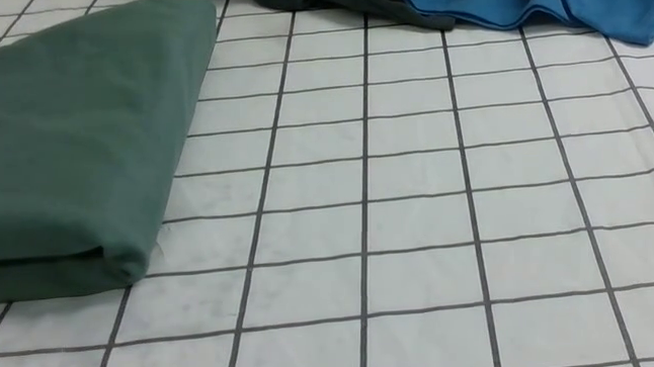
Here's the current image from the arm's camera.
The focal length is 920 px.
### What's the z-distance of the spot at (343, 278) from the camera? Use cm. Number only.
38.3

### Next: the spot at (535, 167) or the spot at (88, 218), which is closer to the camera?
spot at (88, 218)

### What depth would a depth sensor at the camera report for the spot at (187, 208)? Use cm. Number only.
44.5

